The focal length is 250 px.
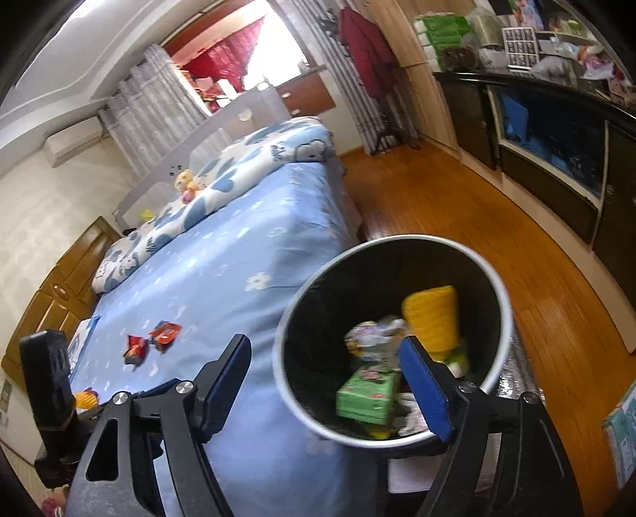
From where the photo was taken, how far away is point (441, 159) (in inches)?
56.41

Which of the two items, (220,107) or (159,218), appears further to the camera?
(220,107)

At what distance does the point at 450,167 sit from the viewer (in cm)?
131.9

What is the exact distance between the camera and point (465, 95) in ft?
2.567

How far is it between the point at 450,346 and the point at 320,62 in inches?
91.88

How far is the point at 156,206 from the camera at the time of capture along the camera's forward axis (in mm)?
1643

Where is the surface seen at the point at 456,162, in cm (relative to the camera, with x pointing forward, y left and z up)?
(132.3, -89.0, 73.6)

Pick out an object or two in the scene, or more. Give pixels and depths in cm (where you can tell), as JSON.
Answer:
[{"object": "yellow foam-net fruit sleeve", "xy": [432, 318]}, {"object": "crumpled printed paper wrapper", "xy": [374, 338], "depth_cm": 23.9}, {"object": "small yellow scrap", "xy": [86, 398]}, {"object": "round white-rimmed black waste bin", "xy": [497, 278], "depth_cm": 15.2}]

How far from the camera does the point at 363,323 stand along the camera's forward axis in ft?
0.844

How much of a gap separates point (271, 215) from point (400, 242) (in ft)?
1.265

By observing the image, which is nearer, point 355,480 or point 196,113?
point 355,480

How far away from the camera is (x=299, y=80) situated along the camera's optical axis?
168.5cm

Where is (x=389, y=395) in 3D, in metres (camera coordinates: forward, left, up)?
(0.206, -0.064, -0.116)

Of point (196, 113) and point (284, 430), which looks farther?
point (196, 113)

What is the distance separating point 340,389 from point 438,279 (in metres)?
0.149

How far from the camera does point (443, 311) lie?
21.0 cm

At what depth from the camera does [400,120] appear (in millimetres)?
1781

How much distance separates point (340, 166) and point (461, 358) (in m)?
1.370
